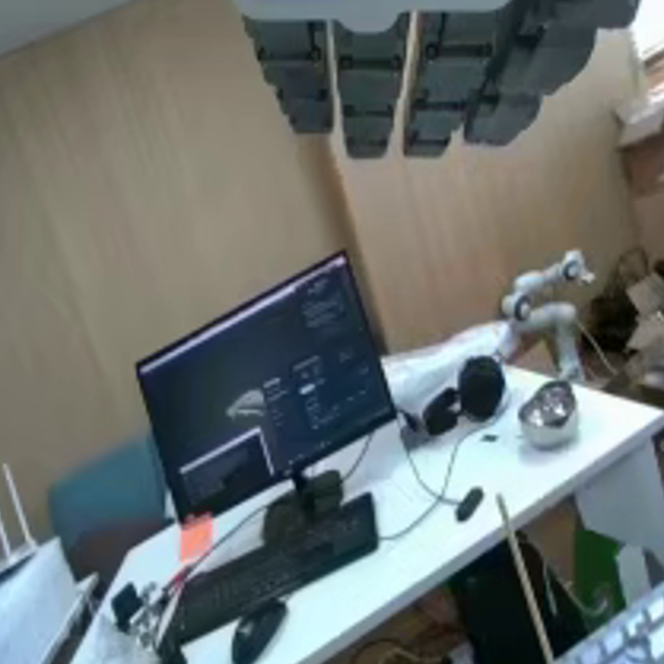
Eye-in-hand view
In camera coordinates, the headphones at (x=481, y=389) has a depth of 1.00 meters.
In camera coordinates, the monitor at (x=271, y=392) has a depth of 1.02 meters.
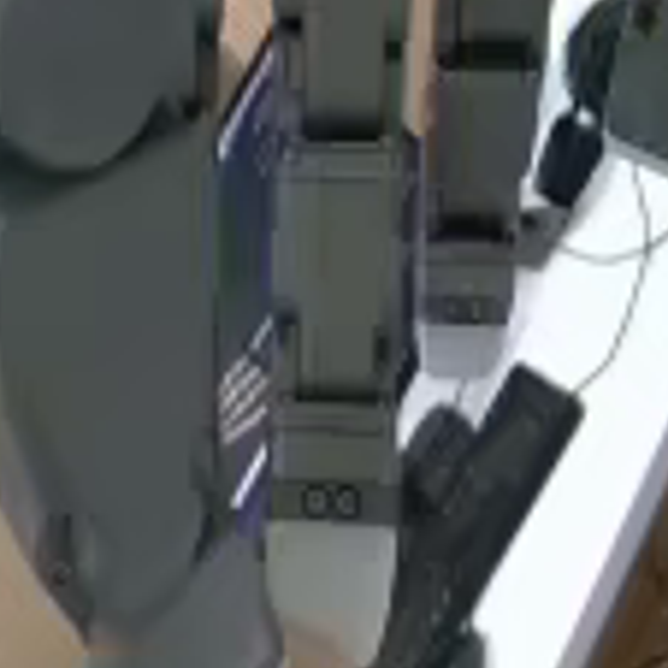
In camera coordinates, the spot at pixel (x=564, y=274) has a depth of 0.93 meters.
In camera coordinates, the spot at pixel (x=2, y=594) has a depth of 2.51 meters.
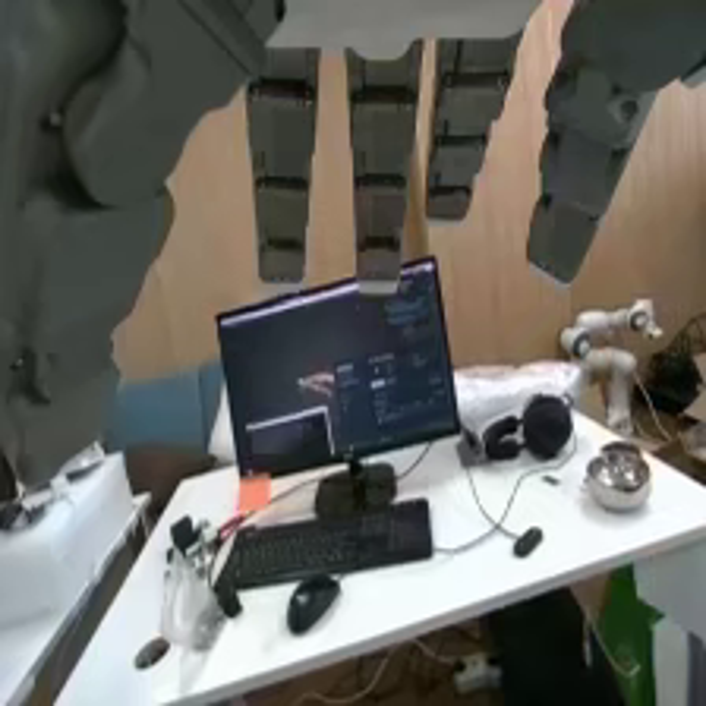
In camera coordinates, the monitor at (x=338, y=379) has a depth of 1.03 meters.
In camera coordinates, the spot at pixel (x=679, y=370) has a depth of 2.77 meters.
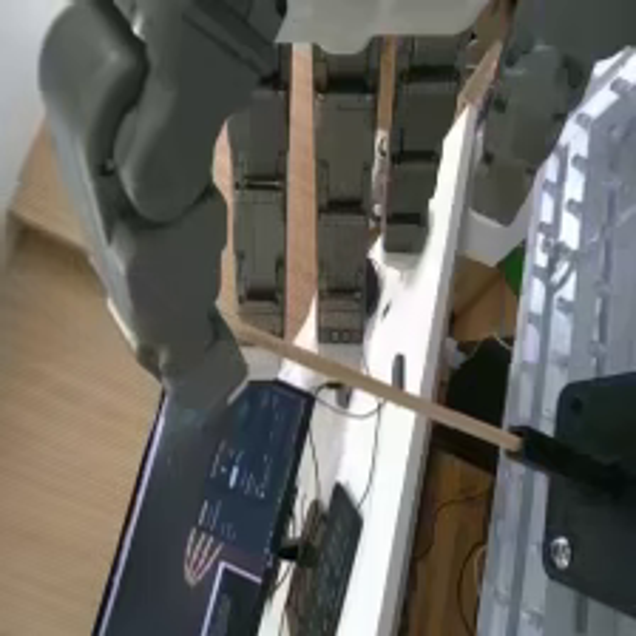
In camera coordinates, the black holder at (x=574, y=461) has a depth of 0.16 meters.
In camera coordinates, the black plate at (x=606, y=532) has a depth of 0.16 meters.
